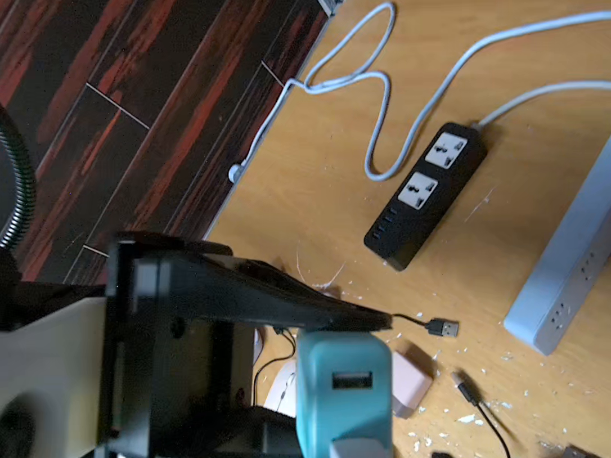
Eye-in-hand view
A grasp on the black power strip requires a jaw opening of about two inches.
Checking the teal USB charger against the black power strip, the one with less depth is the teal USB charger.
